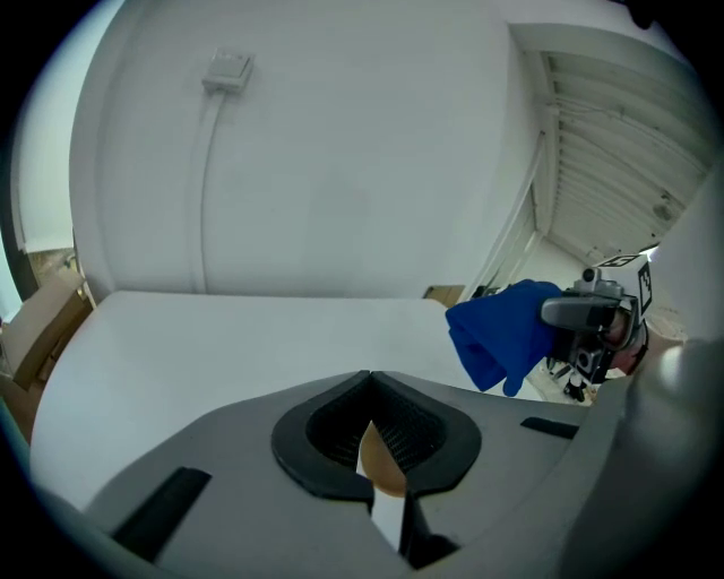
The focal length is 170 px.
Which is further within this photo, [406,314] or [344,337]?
[406,314]

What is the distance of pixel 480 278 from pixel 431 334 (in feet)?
4.506

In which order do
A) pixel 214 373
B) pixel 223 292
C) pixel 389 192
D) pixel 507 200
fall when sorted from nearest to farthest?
pixel 214 373, pixel 223 292, pixel 389 192, pixel 507 200

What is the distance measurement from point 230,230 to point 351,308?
15.53 inches

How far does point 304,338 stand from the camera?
0.364 meters

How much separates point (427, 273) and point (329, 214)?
0.669 m

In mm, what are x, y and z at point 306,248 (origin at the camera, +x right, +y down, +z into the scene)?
(-178, -120, 488)

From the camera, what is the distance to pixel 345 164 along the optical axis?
1.314 feet

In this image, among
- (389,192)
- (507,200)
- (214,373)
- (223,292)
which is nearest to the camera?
(214,373)

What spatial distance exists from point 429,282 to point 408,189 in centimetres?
61.0

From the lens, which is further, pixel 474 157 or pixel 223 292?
pixel 474 157

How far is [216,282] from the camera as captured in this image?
0.386 m

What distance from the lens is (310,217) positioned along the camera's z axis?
17.40 inches

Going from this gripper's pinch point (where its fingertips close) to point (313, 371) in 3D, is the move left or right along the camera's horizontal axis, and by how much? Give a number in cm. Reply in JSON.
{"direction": "left", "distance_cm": 10.9}

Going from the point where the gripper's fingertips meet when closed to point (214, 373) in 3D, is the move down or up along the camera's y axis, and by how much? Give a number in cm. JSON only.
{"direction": "down", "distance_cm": 9.3}

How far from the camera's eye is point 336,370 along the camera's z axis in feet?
1.080

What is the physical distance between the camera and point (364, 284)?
2.345 ft

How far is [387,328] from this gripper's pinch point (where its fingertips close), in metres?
0.395

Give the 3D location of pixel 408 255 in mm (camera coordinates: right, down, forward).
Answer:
(198, -152, 761)

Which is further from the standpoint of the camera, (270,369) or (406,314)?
(406,314)

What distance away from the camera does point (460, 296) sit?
4.987 ft

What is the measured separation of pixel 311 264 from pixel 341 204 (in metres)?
0.206

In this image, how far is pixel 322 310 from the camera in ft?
1.519

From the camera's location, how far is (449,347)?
50.6cm

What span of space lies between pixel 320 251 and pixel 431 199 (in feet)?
1.628

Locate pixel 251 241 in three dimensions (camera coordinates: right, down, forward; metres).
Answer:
(-0.298, -0.123, 0.391)

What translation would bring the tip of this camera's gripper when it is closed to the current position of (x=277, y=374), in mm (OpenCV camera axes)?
(-168, 105, 162)
